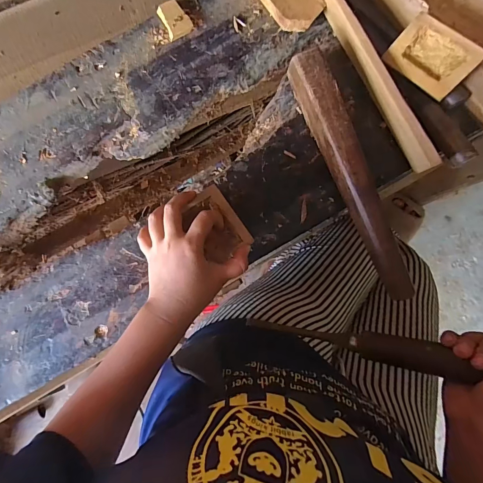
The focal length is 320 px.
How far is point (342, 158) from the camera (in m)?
0.398
